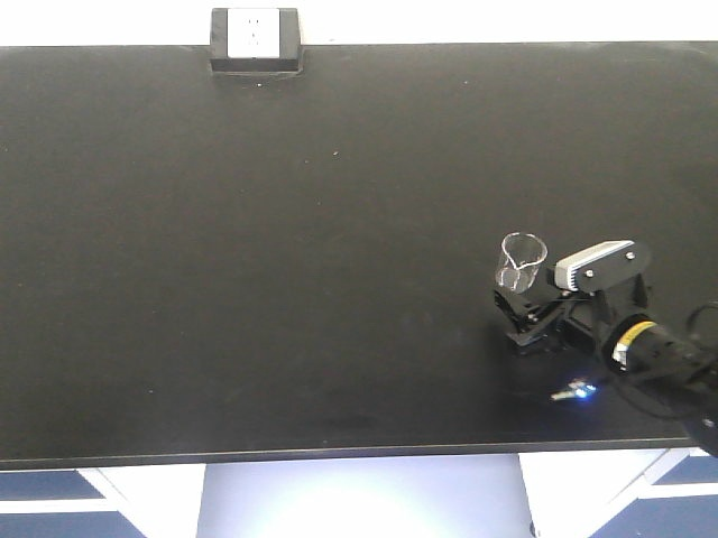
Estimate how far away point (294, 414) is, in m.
0.55
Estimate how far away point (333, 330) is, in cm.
61.2
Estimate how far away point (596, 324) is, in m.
0.49
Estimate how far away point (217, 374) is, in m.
0.57
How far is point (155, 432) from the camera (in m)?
0.54
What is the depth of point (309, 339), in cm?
60.3
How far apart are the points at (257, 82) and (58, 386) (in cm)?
58.9
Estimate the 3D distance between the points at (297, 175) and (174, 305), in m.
0.26
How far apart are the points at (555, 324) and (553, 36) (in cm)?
70.3
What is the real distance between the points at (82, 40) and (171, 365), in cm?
71.5
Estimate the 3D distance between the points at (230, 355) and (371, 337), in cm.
15.3
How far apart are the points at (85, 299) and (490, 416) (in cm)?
47.2
